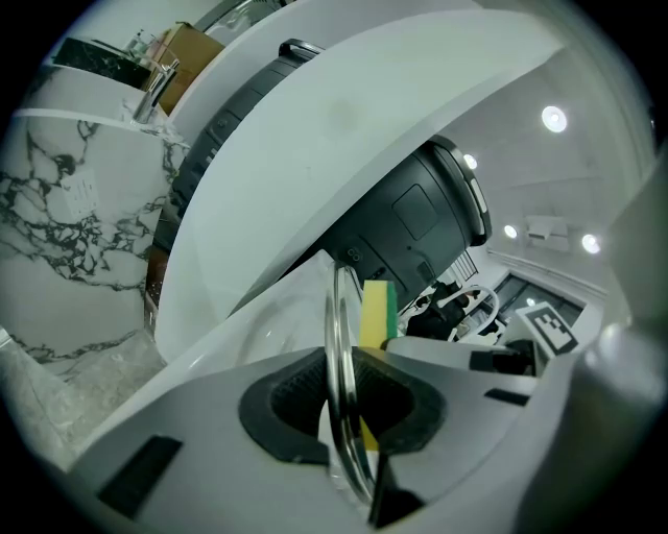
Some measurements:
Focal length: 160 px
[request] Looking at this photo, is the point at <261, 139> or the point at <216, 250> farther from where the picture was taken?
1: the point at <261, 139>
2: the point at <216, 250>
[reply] 2
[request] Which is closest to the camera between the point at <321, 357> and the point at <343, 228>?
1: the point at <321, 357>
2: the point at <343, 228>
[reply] 1
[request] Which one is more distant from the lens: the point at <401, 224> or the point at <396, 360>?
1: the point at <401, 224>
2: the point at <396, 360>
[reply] 1
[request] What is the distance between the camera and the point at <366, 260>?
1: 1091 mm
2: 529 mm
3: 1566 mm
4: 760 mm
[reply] 2
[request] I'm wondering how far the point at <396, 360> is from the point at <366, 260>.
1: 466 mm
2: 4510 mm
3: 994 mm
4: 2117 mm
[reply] 1
